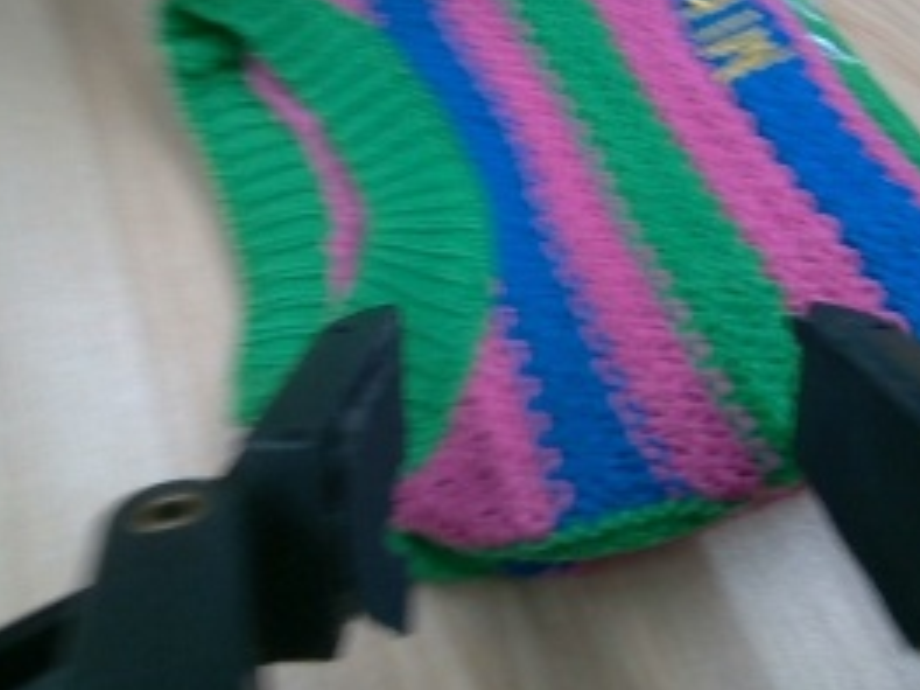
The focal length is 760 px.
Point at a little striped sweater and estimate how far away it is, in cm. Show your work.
Pixel: (557, 141)
Edge pixels: (246, 326), (854, 57)
Size in the image = sqrt((854 - 246)^2 + (326 - 57)^2) = 665 px
Physical size: about 12.5 cm
Distance from the camera = focal length * physical size / size in the image = 760 * 12.5 / 665 = 14.3 cm
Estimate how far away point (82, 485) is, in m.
0.13
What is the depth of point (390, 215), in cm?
14.0
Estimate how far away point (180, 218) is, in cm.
15.4
